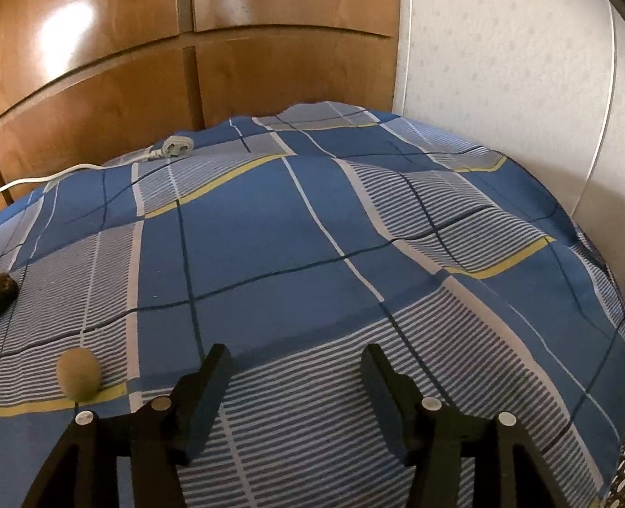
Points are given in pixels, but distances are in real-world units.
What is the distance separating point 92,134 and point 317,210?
1.253ft

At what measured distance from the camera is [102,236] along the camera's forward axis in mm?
182

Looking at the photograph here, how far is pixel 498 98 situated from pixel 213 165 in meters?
0.415

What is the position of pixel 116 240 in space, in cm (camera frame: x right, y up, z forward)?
(-15.4, 1.4, 17.8)

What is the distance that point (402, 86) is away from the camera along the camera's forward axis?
47.0 centimetres

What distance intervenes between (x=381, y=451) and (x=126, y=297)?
0.159 m

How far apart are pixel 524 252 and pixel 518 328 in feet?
0.309

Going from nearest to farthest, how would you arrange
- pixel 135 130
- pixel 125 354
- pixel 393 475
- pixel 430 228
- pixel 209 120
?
pixel 393 475
pixel 125 354
pixel 430 228
pixel 135 130
pixel 209 120

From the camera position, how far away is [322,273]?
16.1cm

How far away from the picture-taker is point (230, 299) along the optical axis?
0.143 metres

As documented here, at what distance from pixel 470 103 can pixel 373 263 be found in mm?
391

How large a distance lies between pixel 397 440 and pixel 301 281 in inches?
4.06

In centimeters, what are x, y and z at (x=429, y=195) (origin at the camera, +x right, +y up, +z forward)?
(8.8, 4.5, 19.2)

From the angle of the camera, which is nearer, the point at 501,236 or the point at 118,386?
the point at 118,386

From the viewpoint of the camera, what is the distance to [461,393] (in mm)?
99

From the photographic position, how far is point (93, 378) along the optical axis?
0.087 m

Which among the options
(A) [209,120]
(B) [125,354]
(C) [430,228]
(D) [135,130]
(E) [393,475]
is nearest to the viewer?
(E) [393,475]

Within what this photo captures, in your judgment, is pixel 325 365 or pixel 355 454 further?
pixel 325 365

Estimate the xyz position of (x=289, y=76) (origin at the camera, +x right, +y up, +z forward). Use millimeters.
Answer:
(-34, 299, 392)

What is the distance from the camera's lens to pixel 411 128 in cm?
37.2

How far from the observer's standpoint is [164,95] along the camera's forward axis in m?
0.323

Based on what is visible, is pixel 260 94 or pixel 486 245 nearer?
pixel 486 245

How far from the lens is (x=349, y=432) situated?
9.2 centimetres
